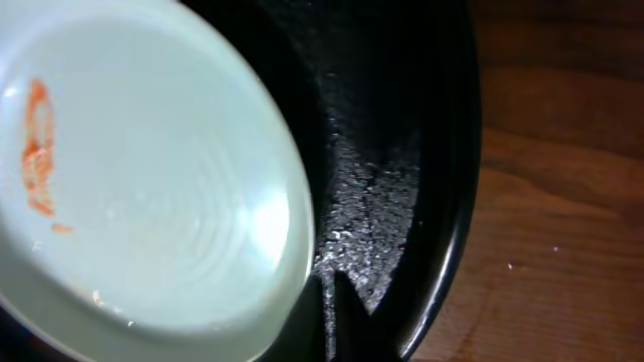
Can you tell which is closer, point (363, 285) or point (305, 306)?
point (305, 306)

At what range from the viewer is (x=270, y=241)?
137 millimetres

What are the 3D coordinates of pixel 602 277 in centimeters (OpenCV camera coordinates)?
(11.3, 3.9, 12.9)

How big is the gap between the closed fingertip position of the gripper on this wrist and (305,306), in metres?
0.023

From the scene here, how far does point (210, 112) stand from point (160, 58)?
0.028m

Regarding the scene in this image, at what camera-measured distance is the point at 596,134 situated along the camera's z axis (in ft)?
0.379

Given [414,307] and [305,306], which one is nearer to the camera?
[305,306]

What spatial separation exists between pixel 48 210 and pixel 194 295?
8.2 centimetres

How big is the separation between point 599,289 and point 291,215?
0.420ft

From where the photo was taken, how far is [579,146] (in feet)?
0.386

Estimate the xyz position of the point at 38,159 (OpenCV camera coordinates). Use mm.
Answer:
(-130, -9, 149)

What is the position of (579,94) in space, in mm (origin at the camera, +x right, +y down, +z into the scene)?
(90, -30, 112)

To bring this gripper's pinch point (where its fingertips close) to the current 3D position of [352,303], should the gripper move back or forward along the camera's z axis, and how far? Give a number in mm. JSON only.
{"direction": "back", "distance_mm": 22}

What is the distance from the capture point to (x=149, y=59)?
4.94 inches

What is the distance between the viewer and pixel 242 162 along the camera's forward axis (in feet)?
0.428

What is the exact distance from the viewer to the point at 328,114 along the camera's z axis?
121 mm

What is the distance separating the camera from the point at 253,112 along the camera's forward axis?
0.124 meters

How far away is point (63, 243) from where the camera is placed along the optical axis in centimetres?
15.9

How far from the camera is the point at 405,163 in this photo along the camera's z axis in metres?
0.120

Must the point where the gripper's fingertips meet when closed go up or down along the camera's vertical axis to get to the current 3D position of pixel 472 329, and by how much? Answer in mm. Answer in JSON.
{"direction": "down", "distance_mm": 32}

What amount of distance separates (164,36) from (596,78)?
154mm

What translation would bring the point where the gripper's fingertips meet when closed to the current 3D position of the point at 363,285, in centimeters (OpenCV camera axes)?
(1.8, 0.8, 3.9)

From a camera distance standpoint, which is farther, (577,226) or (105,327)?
(105,327)

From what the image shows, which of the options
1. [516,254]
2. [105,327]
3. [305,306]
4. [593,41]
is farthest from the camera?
[105,327]

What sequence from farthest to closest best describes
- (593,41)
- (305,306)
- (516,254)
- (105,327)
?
(105,327) > (516,254) > (593,41) > (305,306)

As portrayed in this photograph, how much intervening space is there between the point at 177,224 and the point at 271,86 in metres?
0.074

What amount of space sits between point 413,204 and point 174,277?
4.47 inches
